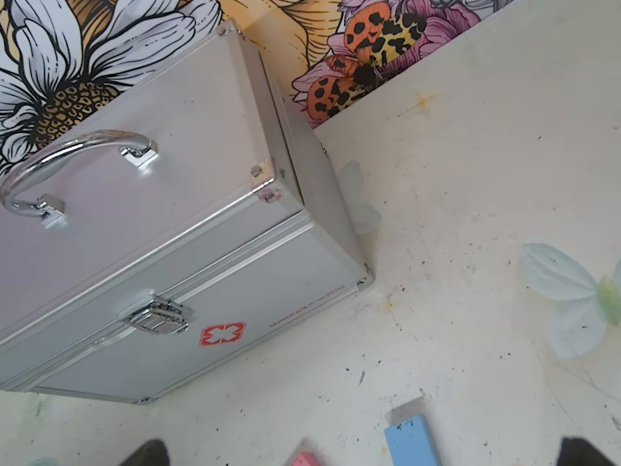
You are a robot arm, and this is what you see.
the silver case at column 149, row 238 lateral offset from the jaws - left: 12.2 cm
